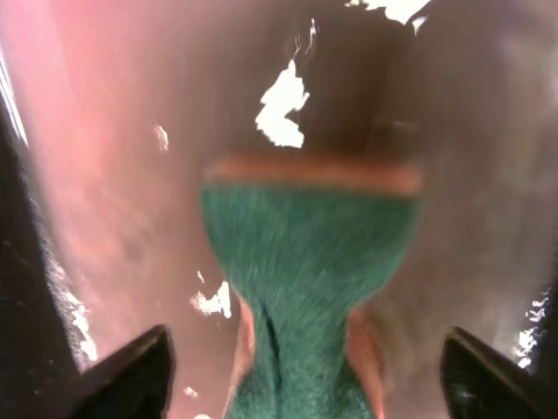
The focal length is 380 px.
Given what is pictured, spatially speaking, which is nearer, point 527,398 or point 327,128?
point 527,398

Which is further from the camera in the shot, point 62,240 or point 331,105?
point 62,240

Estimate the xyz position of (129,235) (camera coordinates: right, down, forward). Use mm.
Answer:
(-53, 9, 138)

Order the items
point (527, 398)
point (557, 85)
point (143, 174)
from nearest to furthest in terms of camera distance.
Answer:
point (527, 398), point (557, 85), point (143, 174)

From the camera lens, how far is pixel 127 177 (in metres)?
0.130

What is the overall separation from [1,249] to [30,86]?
5.2 cm

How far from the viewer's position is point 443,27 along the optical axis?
10.0 centimetres

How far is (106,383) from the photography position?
6.7 cm

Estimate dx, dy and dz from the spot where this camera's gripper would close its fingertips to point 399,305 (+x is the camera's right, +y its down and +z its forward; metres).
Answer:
(0.037, 0.000, 0.039)

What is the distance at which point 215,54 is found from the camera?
0.364 ft

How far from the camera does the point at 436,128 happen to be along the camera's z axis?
0.360 ft

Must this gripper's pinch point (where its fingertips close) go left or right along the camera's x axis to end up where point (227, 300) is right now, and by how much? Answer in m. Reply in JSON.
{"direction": "left", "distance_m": 0.026}

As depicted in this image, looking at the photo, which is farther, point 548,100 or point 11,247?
point 11,247

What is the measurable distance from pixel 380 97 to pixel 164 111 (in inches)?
2.60

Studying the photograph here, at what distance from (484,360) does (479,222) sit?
59 millimetres

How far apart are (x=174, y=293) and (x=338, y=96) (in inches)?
3.66

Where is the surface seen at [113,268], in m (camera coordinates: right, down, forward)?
(-0.061, 0.022, 0.144)

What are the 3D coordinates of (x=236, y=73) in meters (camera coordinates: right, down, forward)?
(-0.012, -0.040, 0.112)

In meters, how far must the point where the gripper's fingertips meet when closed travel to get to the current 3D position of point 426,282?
0.058

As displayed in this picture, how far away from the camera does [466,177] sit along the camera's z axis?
0.114 m

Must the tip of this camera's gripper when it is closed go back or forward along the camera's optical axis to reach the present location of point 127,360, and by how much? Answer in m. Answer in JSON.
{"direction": "back", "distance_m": 0.019}

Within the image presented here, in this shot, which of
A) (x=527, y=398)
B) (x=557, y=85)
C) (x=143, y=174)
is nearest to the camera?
(x=527, y=398)

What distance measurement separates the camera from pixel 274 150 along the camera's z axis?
0.119 metres

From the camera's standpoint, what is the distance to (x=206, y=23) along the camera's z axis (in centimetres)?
10.8

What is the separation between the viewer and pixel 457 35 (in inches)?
3.93

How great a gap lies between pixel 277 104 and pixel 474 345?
0.082 meters

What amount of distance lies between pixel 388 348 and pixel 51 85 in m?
0.147
